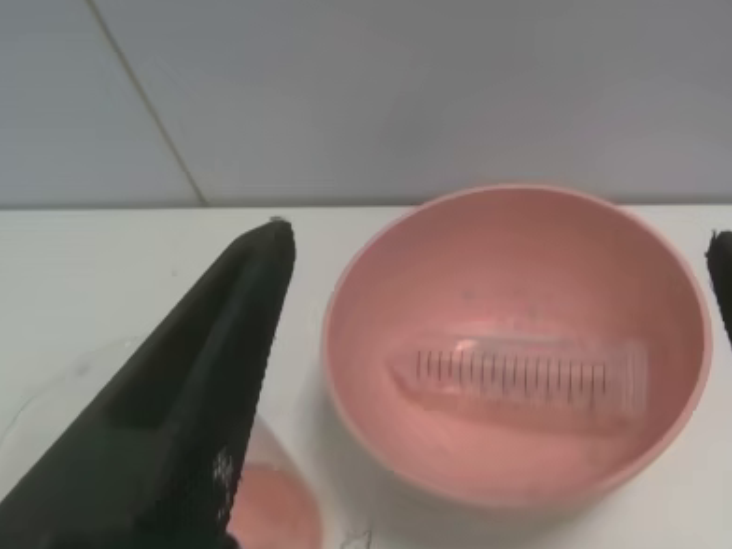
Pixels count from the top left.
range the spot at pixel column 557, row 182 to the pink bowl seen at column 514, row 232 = 8.7 cm
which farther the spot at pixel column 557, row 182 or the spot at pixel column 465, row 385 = the spot at pixel column 557, row 182
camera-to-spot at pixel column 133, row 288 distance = 39.6 cm
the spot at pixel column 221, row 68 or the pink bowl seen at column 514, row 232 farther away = the spot at pixel column 221, row 68
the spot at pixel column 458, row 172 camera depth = 36.7 cm
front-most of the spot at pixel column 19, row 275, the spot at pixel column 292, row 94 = the spot at pixel column 292, row 94
